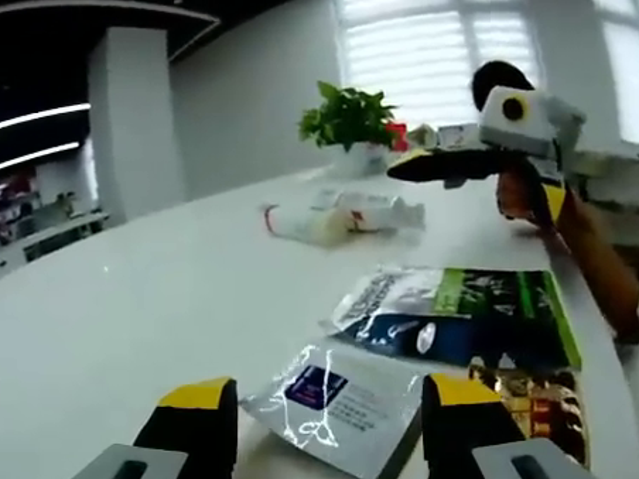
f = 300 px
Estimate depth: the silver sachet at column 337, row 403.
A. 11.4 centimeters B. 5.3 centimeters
A

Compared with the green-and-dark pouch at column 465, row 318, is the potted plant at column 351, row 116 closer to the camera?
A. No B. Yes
A

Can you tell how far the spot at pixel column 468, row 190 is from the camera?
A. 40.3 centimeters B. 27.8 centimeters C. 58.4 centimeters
C

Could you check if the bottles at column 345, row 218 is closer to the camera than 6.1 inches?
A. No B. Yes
A

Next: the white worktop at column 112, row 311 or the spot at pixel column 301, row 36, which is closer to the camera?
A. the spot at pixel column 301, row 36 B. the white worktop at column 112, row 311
B

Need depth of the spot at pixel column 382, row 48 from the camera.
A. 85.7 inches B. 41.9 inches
A

